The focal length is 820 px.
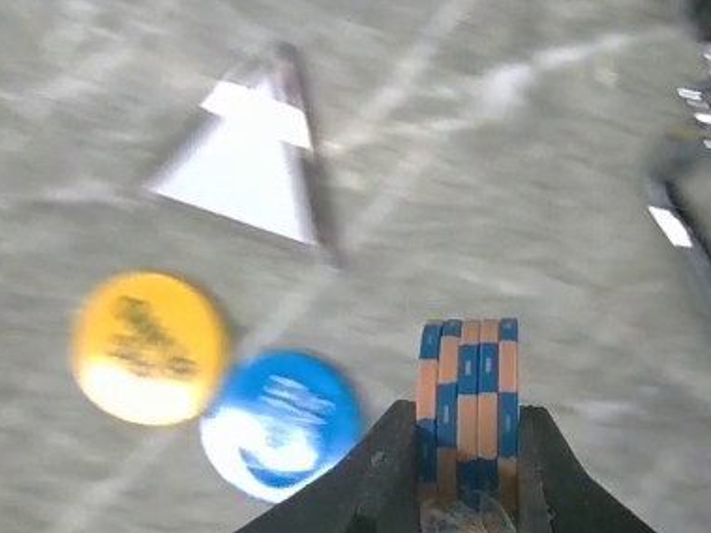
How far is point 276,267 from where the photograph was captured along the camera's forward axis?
0.889ft

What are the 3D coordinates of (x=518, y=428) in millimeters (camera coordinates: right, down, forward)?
(27, 26, 129)

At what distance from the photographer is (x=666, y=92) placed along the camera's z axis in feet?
0.775

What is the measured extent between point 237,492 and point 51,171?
122 mm

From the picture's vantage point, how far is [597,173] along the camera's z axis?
0.242 meters

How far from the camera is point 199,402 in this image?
0.898ft

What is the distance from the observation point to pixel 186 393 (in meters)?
0.275

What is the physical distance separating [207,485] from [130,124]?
12.1 centimetres

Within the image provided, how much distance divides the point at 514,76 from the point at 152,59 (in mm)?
117

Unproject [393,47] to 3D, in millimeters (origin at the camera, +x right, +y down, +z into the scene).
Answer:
(13, -67, 259)

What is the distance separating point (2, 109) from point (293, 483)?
157 millimetres

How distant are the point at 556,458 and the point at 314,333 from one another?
16.4 cm

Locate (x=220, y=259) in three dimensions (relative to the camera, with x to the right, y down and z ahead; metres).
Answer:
(-0.042, -0.002, 0.276)

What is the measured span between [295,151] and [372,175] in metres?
0.025

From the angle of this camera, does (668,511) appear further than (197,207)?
No

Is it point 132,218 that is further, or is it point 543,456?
point 132,218

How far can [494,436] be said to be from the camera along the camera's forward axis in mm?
128

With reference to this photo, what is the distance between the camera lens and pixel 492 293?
0.825 ft

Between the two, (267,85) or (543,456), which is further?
(267,85)

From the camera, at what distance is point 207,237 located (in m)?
0.277

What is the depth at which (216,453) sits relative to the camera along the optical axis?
0.893 feet

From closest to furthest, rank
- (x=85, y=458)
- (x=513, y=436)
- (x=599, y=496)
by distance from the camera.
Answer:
(x=599, y=496)
(x=513, y=436)
(x=85, y=458)

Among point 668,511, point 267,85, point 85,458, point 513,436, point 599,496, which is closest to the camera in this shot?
point 599,496
